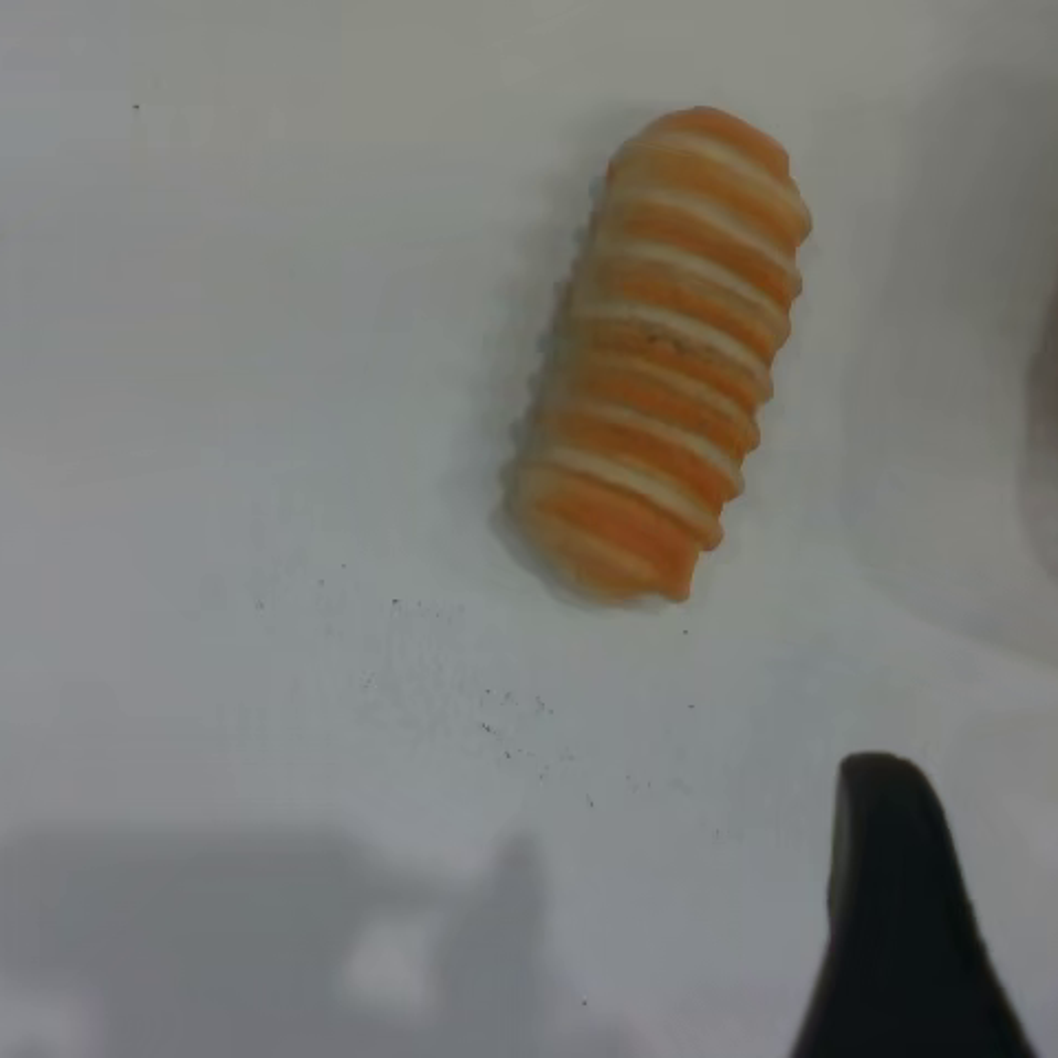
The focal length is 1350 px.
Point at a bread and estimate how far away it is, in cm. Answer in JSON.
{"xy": [664, 415], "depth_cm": 32.1}
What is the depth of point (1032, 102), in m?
0.414
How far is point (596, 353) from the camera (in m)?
0.327
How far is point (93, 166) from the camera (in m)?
0.357
